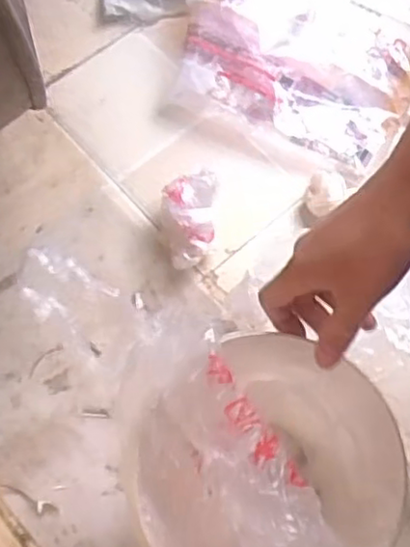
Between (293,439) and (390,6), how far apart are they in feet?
1.776

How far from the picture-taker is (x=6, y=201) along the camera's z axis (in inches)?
28.44

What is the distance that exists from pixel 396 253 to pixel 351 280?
0.032 metres

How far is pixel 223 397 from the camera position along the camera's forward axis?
0.417 meters

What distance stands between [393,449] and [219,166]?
1.310 ft

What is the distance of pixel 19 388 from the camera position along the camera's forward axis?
0.646 metres

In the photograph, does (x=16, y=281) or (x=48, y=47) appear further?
(x=48, y=47)

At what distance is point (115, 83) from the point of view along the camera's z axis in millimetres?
782

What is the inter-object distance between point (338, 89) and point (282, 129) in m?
0.088

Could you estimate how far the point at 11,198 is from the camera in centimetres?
72.4

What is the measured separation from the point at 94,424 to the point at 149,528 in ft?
0.756

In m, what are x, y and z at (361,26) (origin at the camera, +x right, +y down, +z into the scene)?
(0.186, -0.292, 0.774)

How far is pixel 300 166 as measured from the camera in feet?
2.428

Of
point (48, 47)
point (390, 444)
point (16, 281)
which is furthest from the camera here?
point (48, 47)

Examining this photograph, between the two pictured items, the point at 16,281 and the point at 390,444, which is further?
the point at 16,281

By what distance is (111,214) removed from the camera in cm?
71.9

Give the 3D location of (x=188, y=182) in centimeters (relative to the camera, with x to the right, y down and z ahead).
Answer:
(-1.6, -9.3, 68.3)

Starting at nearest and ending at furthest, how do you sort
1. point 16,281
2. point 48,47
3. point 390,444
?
1. point 390,444
2. point 16,281
3. point 48,47

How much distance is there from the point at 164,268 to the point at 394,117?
0.319 metres

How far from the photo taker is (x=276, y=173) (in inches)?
29.10

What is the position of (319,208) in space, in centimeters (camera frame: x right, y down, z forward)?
(12.1, -6.8, 68.7)

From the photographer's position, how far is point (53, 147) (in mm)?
746
